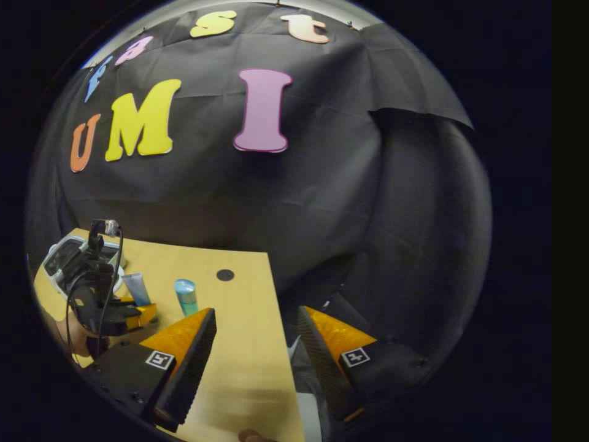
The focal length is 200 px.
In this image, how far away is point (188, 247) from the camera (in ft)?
2.273

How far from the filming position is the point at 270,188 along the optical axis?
0.696 metres

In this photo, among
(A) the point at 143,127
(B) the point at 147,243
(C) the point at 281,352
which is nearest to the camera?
(C) the point at 281,352

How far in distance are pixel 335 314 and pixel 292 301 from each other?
0.249m

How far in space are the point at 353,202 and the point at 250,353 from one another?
0.698 meters

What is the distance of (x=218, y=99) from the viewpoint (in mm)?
534

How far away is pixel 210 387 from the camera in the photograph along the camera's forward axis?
0.227 m

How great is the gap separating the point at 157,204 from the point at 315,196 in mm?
587

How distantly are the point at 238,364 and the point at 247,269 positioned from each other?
382mm

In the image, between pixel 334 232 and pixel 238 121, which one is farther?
pixel 334 232

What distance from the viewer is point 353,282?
2.840 feet

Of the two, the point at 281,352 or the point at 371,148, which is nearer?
the point at 281,352

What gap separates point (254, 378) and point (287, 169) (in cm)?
69.3

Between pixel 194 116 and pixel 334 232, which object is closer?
pixel 194 116

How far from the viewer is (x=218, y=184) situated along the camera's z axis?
0.645 meters

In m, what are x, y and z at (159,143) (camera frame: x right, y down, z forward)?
(-0.450, -0.330, 0.543)

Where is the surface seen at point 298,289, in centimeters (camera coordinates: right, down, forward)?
(2.9, 35.9, 89.9)

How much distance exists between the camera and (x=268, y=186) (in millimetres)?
693

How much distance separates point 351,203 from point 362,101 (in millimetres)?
490

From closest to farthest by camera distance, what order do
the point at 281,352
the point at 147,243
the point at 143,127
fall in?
1. the point at 281,352
2. the point at 143,127
3. the point at 147,243

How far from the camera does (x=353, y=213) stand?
0.824 m

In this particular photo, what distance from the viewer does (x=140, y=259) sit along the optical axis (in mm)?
544

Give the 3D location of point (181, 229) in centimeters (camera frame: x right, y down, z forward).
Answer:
(-42.0, 3.0, 67.0)
